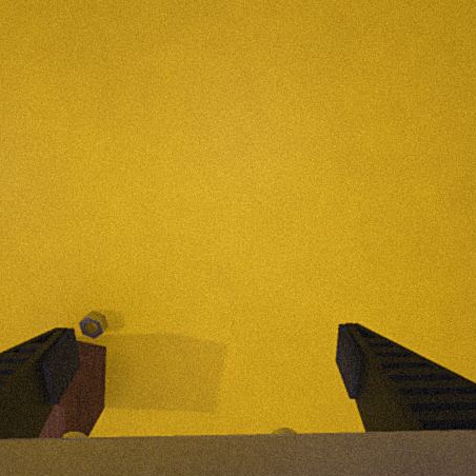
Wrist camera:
How far does the camera sit from the nut seen at x=92, y=329?
1: 13.4 centimeters
2: 26.9 centimeters
3: 6.7 centimeters
2
On which side, left or right, of the fingers is the nut seen at x=92, y=329?
1: left
2: right
1
How far should the hand move laterally to line up with the point at x=467, y=78?
1: right by 12.4 centimeters
2: left by 12.4 centimeters
1
